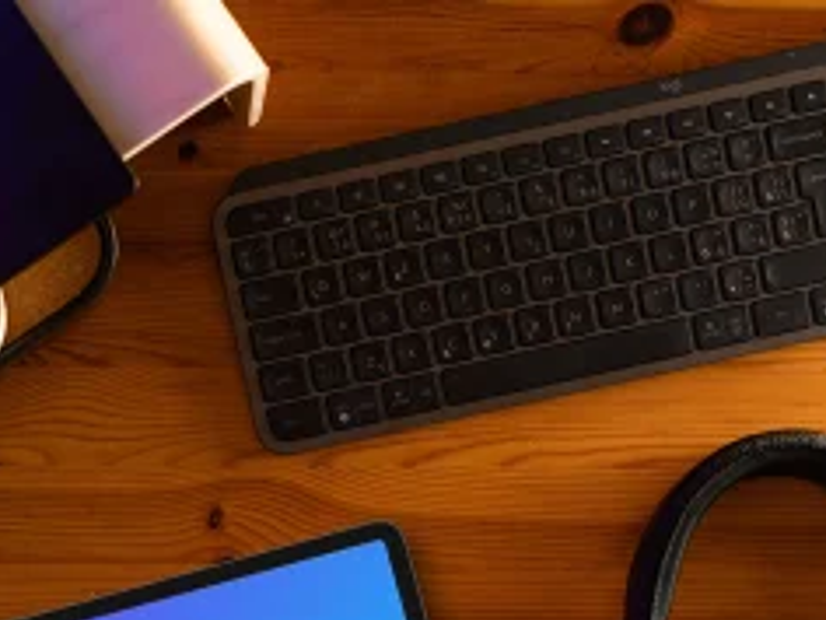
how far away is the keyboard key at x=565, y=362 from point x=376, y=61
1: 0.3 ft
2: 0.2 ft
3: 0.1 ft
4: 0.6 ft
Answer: 4
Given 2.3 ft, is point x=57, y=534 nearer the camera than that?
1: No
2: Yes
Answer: 1
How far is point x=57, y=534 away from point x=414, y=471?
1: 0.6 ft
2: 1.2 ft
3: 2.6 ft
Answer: 1
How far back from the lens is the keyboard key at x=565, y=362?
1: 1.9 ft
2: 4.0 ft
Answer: 2
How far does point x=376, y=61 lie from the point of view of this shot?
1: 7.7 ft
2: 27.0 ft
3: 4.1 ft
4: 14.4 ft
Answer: 3
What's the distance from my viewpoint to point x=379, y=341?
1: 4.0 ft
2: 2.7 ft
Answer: 1
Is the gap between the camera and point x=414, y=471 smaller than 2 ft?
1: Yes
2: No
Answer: 2
